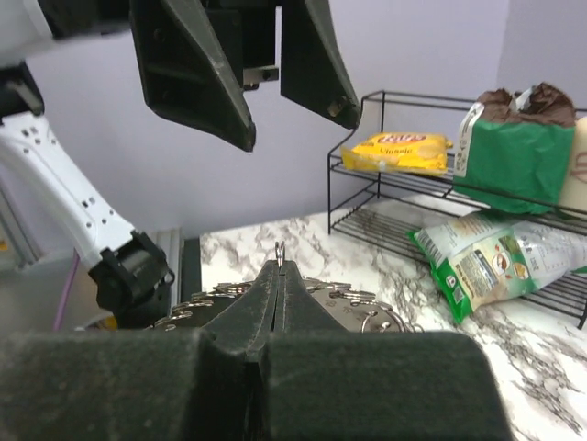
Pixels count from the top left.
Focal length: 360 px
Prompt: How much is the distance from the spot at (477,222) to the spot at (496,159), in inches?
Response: 4.2 in.

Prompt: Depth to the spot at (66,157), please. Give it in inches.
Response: 17.3 in.

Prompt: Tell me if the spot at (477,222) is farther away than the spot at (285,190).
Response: No.

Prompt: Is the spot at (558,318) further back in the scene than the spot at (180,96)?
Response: Yes.

